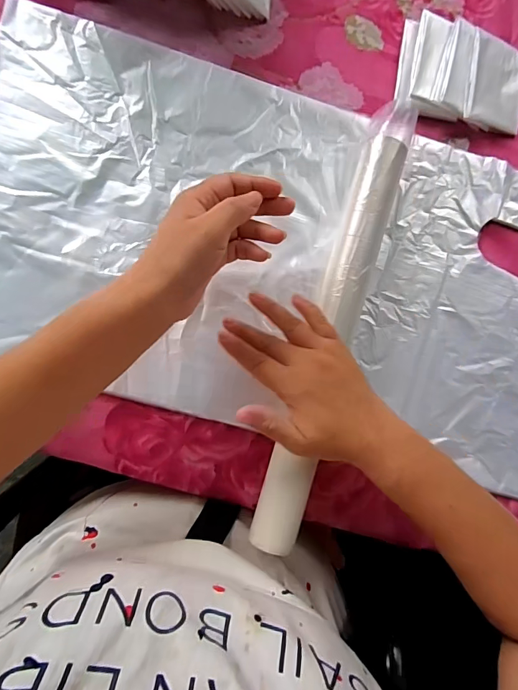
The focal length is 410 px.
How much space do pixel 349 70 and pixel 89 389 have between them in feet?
1.203

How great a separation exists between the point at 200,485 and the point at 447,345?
0.265 m

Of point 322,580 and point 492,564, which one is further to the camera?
point 322,580

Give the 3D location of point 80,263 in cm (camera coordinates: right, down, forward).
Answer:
(-15.4, -7.0, 35.8)

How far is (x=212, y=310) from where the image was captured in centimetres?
36.9

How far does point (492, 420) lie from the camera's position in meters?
0.382

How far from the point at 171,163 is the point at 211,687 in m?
0.377

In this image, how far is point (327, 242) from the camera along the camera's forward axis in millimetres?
368

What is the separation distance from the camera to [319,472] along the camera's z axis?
37.6 cm

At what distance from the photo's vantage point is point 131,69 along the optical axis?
36.5 cm

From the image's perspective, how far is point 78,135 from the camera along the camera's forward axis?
1.191ft

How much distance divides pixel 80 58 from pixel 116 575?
1.351 feet

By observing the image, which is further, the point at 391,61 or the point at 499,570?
the point at 391,61

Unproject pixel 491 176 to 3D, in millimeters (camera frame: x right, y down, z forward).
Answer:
(220, -159, 381)

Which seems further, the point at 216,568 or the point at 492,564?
the point at 216,568

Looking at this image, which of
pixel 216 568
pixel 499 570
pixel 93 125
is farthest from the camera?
pixel 93 125

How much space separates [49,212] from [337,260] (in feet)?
0.833

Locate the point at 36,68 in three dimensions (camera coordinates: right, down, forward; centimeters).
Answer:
(-19.2, -23.9, 36.2)

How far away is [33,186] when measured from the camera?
0.360 metres

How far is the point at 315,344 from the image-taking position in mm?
311

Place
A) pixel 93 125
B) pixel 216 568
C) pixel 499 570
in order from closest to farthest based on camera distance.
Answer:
1. pixel 499 570
2. pixel 216 568
3. pixel 93 125

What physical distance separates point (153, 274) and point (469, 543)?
0.280 m

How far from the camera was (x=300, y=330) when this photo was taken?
313 mm
